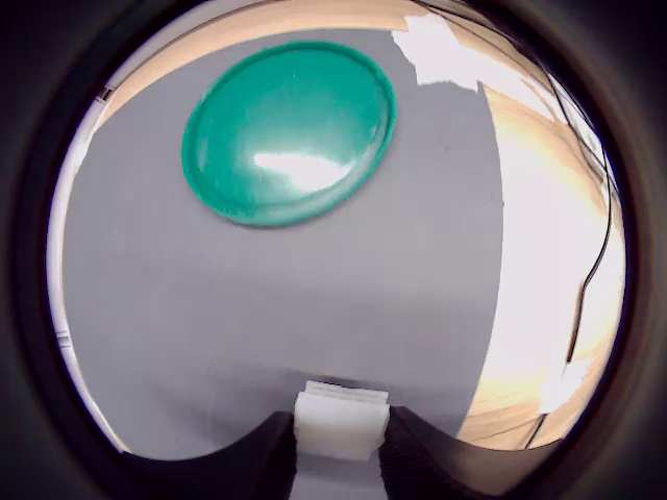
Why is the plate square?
The plate isn't square; it is round, though it looks oval from this angle.
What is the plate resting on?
The plate is resting on a grey mat.
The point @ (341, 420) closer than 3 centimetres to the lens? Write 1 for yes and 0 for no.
0
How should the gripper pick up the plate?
Grip it by the raised rim and keep it level while lifting.
